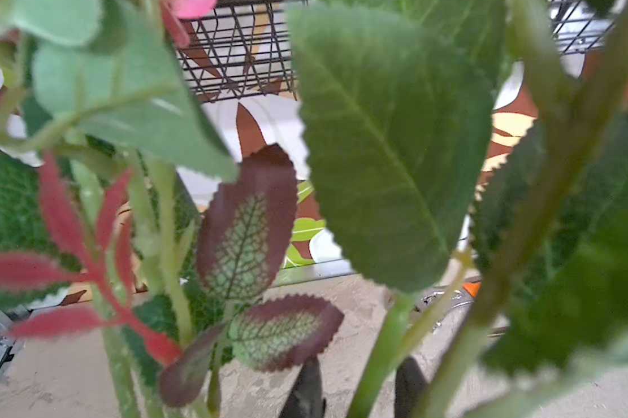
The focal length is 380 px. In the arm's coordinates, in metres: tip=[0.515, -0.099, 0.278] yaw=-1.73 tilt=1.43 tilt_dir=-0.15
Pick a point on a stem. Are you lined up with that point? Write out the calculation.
Stem: at (362, 392)
Going straight down, the gripper lands at: (358, 379)
Gap right in the image ≈ 0.001 m
Gap up in the image ≈ -0.007 m
Image right, in the arm's axes = (cos(yaw), sin(yaw)) = (cos(-1.73), sin(-1.73)) = (-0.159, -0.987)
Image up, in the arm's axes = (-sin(yaw), cos(yaw)) = (0.987, -0.159)
Move = gap right × image right + gap up × image up = 0.001 × (-0.159, -0.987) + (-0.007) × (0.987, -0.159) = (-0.007, 0.000) m
Target = tip + move = (0.515, -0.099) + (-0.007, 0.000) = (0.508, -0.099) m
Length of the move = √((-0.007)² + 0.000²) = 0.007 m
Lined up (within 0.02 m)? 0.007 < 0.02, so yes
